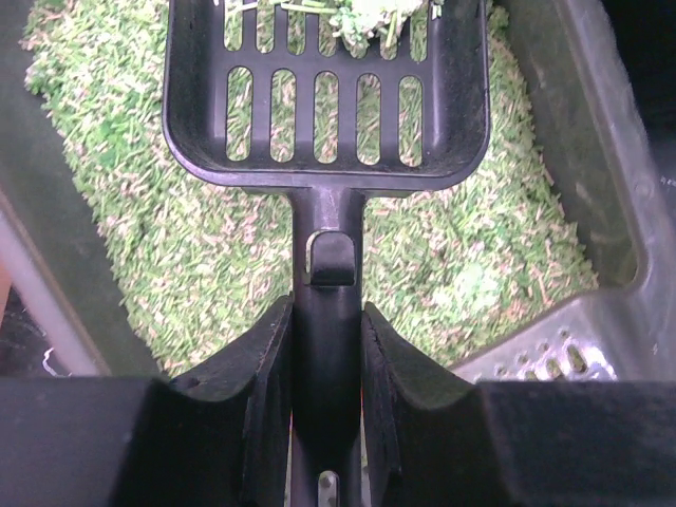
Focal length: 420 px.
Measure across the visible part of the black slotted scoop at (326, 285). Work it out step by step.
Physical size ≈ 14.2 cm
Edge pixels: (326, 56), (326, 470)
Size in pixels = 470 - 56 = 414 px
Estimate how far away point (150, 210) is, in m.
0.21
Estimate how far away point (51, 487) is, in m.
0.03
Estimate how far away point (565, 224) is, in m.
0.21
